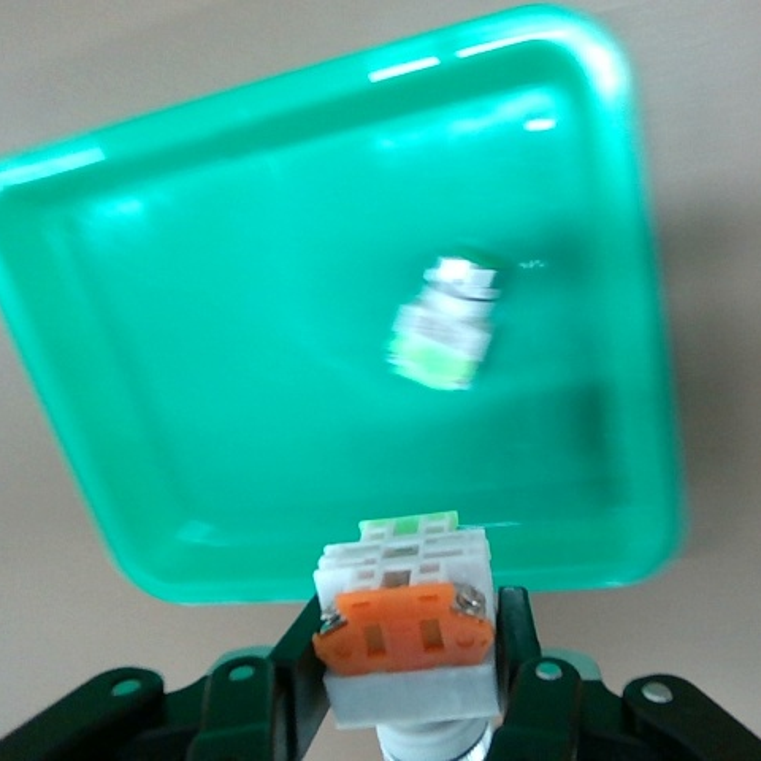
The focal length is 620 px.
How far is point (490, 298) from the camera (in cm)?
29.3
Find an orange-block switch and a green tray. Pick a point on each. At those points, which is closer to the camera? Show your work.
Orange-block switch: pixel (416, 627), depth ≈ 12.4 cm
Green tray: pixel (205, 262), depth ≈ 32.2 cm
Compare the depths: 12.4 < 32.2
Answer: orange-block switch
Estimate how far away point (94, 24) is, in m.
0.29
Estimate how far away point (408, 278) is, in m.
0.30
